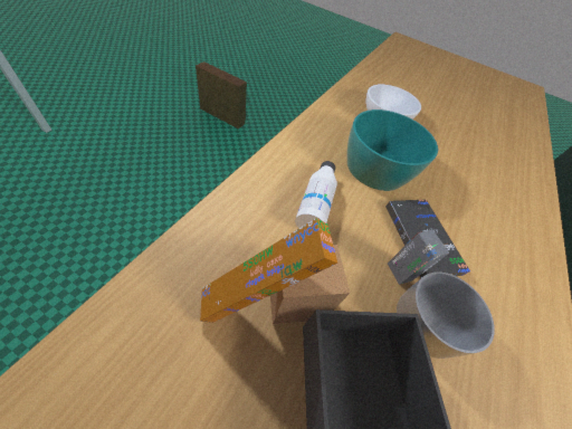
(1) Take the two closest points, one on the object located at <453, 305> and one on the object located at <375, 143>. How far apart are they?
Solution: about 7.5 inches
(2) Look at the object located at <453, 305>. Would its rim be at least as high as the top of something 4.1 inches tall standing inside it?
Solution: no
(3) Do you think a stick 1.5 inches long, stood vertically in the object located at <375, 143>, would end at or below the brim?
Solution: yes
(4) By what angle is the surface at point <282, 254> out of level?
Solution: about 53°
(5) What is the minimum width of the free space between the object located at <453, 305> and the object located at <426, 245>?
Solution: about 0.4 inches
